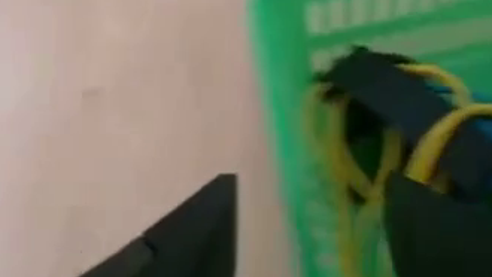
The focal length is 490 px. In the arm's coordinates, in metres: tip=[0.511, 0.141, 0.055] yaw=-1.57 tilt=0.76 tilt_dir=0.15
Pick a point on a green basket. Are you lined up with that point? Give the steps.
Green basket: pixel (427, 2)
Going straight down, the gripper lands at: (325, 230)
Gap right in the picture ≈ 0.036 m
Gap up in the picture ≈ 0.068 m
Picture right, in the arm's axes = (cos(yaw), sin(yaw)) = (cos(-1.57), sin(-1.57)) = (0.001, -1.000)
Picture up, in the arm's axes = (-sin(yaw), cos(yaw)) = (1.000, 0.001)
Move = gap right · picture right + gap up · picture up = 0.036 · (0.001, -1.000) + 0.068 · (1.000, 0.001) = (0.068, -0.036) m
Target = tip + move = (0.511, 0.141) + (0.068, -0.036) = (0.579, 0.105) m
Distance to move = √(0.068² + (-0.036)²) = 0.077 m
Lined up (within 0.02 m)? 0.077 ≥ 0.02, so no
